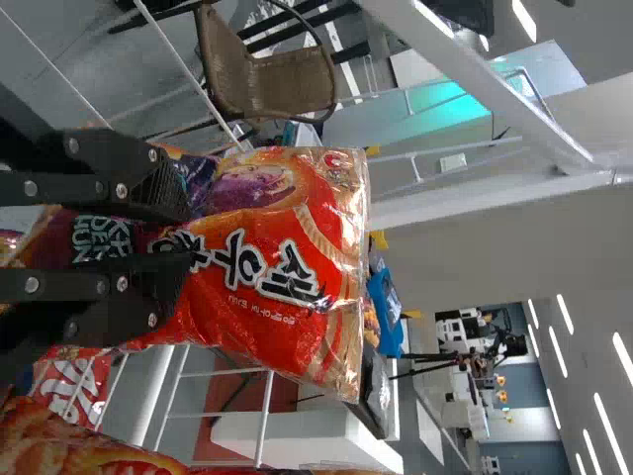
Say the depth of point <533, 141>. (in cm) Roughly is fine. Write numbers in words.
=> twenty-three centimetres
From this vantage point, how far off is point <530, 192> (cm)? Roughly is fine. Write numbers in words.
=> twenty-five centimetres
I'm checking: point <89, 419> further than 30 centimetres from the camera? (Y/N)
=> N
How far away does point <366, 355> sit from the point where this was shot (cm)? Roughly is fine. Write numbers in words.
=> one hundred twenty-five centimetres
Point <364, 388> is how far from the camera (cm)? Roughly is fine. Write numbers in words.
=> one hundred twenty centimetres
